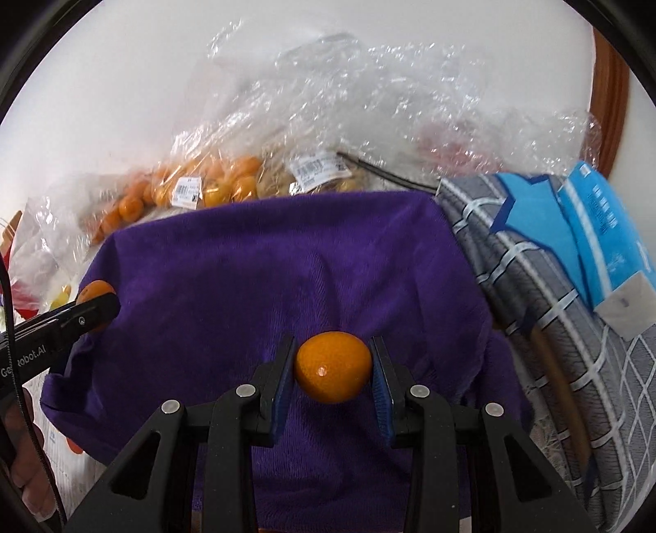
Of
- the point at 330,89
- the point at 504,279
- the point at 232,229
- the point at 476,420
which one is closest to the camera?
the point at 476,420

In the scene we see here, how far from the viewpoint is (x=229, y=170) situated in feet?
0.793

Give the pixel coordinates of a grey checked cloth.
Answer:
(574, 389)

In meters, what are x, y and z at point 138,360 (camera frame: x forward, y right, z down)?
(0.140, -0.145, 0.061)

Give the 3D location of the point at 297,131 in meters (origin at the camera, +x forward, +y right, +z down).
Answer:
(0.240, -0.039, -0.161)

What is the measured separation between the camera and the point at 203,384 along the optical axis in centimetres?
13.1

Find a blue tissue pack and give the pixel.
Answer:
(603, 230)

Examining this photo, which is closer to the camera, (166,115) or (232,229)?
(232,229)

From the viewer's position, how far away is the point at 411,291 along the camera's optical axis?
0.519ft

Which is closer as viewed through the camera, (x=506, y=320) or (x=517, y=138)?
(x=506, y=320)

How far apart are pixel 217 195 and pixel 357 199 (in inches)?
5.86

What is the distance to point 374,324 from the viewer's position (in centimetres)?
14.8

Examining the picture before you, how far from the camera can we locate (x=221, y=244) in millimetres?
204

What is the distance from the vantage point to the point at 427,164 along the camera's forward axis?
8.63 inches

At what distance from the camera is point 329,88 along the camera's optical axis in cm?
22.6

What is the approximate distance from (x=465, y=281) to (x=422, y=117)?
0.718 ft

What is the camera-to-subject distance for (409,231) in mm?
172

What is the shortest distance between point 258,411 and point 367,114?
0.285 metres

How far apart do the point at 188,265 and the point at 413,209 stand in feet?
0.631
